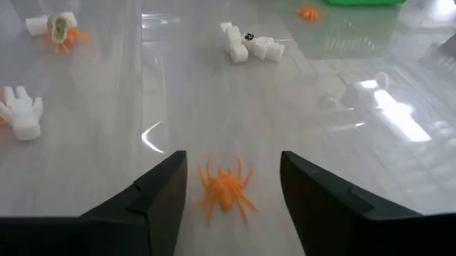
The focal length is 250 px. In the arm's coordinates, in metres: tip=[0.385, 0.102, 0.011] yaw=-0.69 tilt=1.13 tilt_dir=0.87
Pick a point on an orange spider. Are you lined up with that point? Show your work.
Orange spider: at (226, 189)
Spot straight below the gripper: (237, 184)
Gap right in the image: about -0.005 m
Gap up in the image: about -0.003 m
Image right, in the arm's axes = (cos(yaw), sin(yaw)) = (cos(-0.69), sin(-0.69)) = (0.771, -0.637)
Image up, in the arm's axes = (-sin(yaw), cos(yaw)) = (0.637, 0.771)
Move = gap right * image right + gap up * image up = -0.005 * (0.771, -0.637) + (-0.003) * (0.637, 0.771) = (-0.006, 0.001) m
Goal = tip + move = (0.385, 0.102) + (-0.006, 0.001) = (0.379, 0.103) m
Length of the move = sqrt((-0.006)^2 + 0.001^2) = 0.006 m
Lined up (within 0.02 m)? 0.006 < 0.02, so yes
